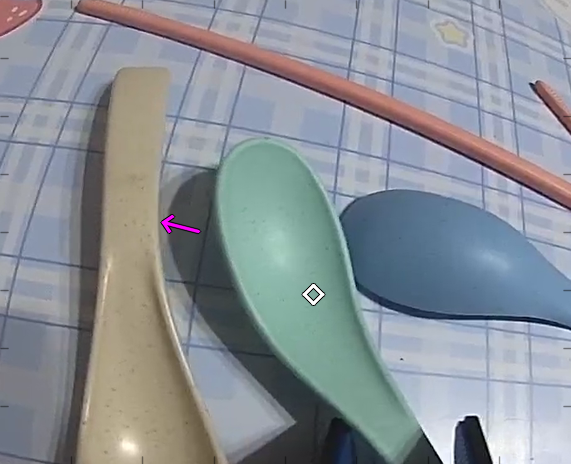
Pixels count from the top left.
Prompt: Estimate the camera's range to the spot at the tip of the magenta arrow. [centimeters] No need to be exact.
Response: Roughly 14 centimetres.

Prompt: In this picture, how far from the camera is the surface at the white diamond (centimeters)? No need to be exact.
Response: 12 centimetres, roughly.

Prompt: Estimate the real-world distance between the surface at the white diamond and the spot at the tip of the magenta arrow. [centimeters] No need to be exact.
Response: Close to 5 centimetres.

